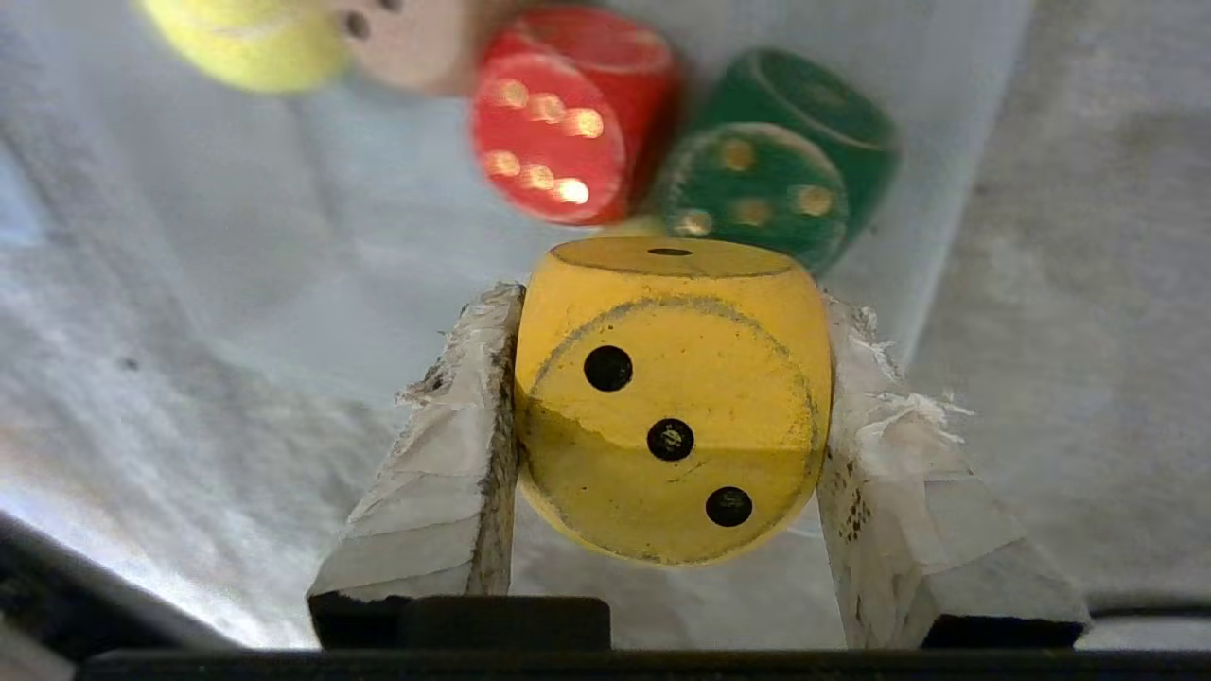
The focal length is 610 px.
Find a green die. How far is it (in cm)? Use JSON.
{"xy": [780, 91], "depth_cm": 15.1}
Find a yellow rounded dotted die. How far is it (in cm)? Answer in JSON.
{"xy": [262, 43], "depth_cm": 18.6}
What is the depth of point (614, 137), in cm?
16.4
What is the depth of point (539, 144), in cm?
17.2
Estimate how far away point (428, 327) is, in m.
0.321
